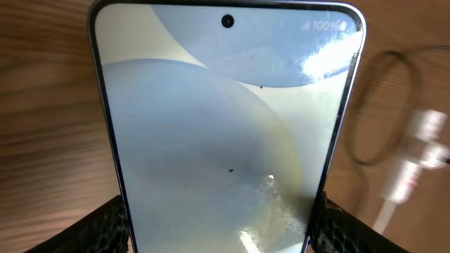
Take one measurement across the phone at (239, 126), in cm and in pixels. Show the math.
True size ≈ 7.5 cm
Edge pixels: (107, 126), (339, 126)
Size in pixels = 339 - 107 = 232 px
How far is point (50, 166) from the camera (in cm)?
16.9
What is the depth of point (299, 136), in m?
0.075
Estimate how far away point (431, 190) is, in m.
0.638
